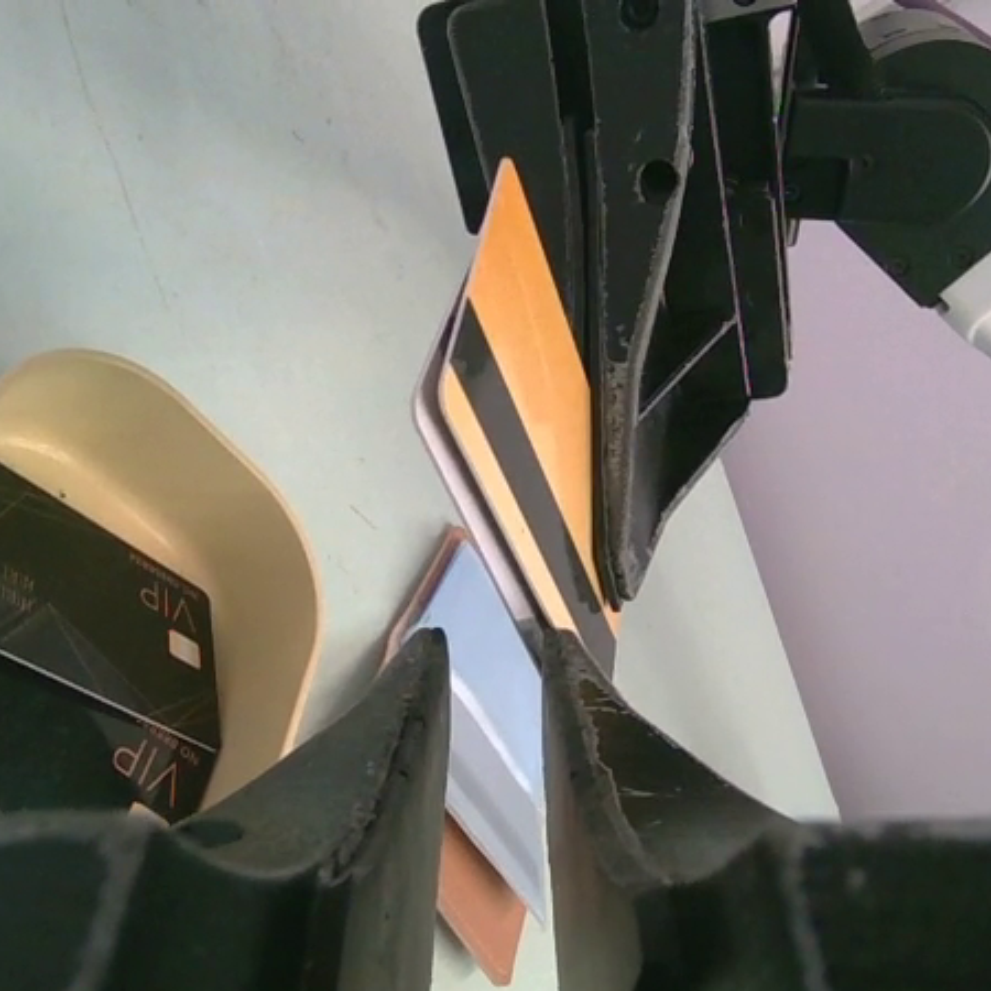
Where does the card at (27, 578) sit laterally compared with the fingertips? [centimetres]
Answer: left by 10.5 centimetres
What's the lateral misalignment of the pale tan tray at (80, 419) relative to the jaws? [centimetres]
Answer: left by 10.4 centimetres
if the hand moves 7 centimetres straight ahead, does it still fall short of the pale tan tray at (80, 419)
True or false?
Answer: true
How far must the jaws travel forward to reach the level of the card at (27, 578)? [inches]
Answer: ~1.8 inches
